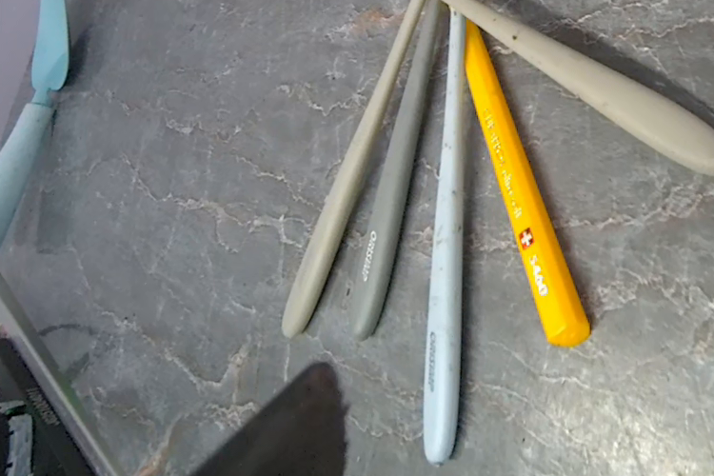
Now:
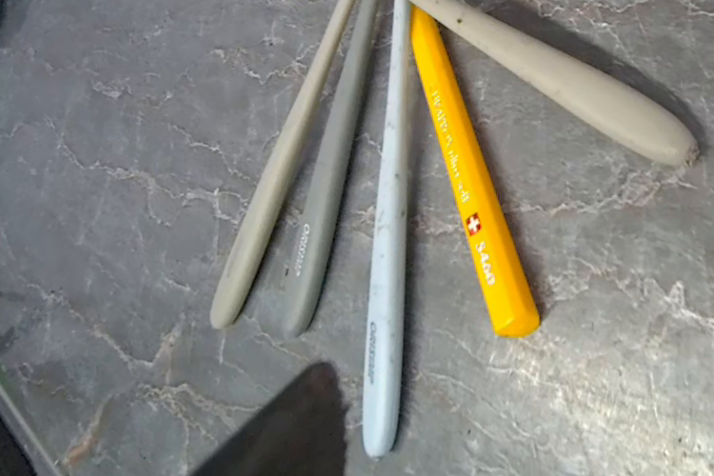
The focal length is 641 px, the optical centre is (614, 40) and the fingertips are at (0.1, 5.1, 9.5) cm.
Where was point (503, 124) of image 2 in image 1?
[551, 145]
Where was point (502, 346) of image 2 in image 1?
[554, 355]
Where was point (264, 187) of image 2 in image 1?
[328, 210]
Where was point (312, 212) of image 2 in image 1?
[374, 232]
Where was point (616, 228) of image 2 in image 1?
[661, 240]
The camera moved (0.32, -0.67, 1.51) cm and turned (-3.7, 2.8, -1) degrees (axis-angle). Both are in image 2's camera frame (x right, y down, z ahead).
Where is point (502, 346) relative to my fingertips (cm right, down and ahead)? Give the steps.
Same point in image 1: (554, 355)
Lens distortion: small
Corrected for the turn = (554, 355) rotated by (3.7, -2.8, 1) degrees = (519, 305)
Parallax in y = 305 - 346 = -41 px
Pixels from centre = 305 - 40 = 265 px
Depth = (focal length * move down - pixels from centre * move ahead) / parallax = (641 * (-0.67) - 265 * 1.51) / (-41) = (-429.47 - 400.15) / (-41) = -829.62 / (-41) = 20.2 cm
Right of the camera ~ -3.6 cm
Down from the camera ~ 9.0 cm
Offset = (right, down, depth) - fingertips = (-3.6, 9.0, 20.2) - (0.1, 5.1, 9.5) = (-3.7, 3.9, 10.7) cm
Between the fingers? no
